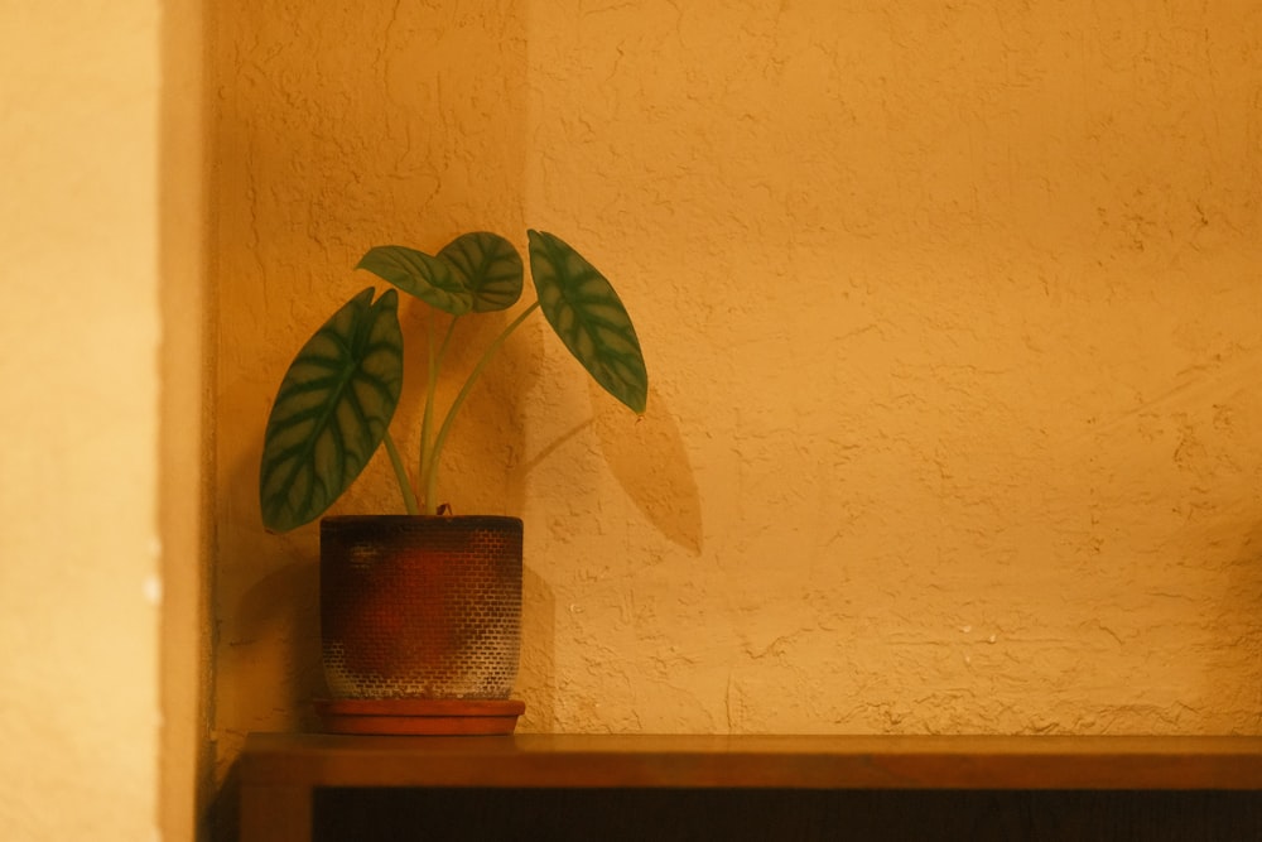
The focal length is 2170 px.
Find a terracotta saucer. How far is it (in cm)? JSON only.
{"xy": [420, 715], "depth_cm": 128.9}
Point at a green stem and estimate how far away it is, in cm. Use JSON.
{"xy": [457, 403], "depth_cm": 134.9}
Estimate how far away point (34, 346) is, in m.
1.01
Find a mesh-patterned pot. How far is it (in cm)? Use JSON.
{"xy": [419, 606], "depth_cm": 129.7}
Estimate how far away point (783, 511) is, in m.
1.44
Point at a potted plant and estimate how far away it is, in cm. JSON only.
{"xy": [422, 557], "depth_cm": 129.9}
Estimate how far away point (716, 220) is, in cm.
145.1
